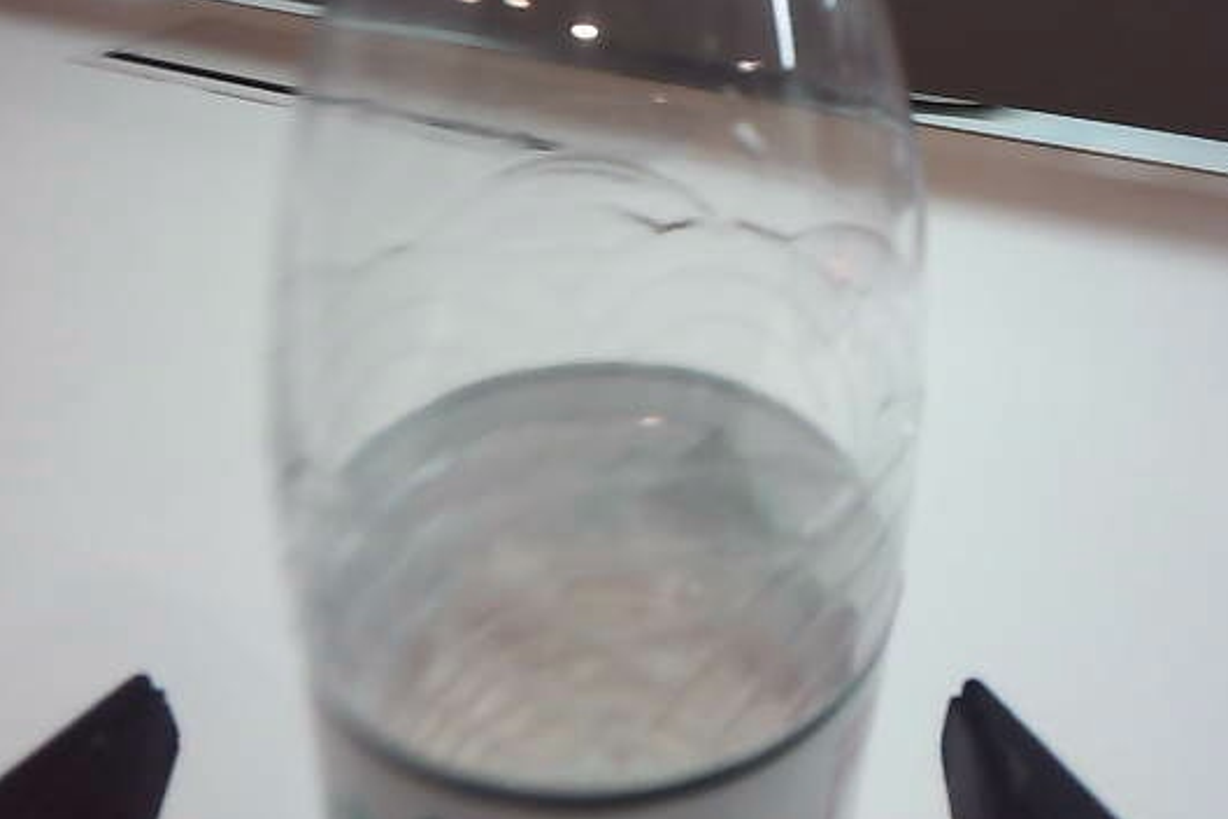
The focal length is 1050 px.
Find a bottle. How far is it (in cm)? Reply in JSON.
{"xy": [598, 378], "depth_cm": 36.8}
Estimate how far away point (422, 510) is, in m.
0.308
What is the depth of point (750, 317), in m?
0.412
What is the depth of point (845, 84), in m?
0.612
